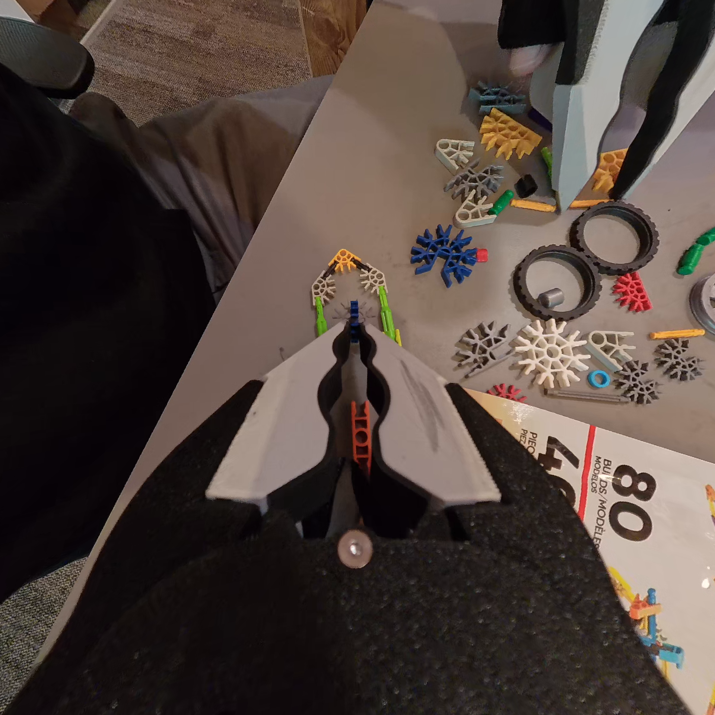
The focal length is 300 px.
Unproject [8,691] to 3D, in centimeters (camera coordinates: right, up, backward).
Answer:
(-92.0, -88.1, -79.1)

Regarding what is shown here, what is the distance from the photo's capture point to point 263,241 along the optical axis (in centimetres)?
19.1

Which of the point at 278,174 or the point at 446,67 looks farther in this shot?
the point at 278,174

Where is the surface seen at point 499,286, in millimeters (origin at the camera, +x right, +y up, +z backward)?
(83, 42, -176)

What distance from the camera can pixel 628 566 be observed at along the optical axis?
0.438 ft

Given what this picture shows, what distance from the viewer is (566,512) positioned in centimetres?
6.1

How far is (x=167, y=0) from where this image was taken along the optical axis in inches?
49.31

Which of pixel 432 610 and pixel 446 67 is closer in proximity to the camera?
pixel 432 610

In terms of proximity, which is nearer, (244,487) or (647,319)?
(244,487)

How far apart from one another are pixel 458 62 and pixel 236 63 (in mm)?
1449

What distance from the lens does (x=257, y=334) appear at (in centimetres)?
17.9

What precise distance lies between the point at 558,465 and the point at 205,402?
0.185 meters

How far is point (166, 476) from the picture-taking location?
2.65 inches

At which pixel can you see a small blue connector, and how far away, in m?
(354, 315), 0.148 m

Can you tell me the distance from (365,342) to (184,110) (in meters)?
0.397

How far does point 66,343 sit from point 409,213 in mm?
215

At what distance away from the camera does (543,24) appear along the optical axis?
0.133 metres

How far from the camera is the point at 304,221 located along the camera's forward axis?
19.2 cm
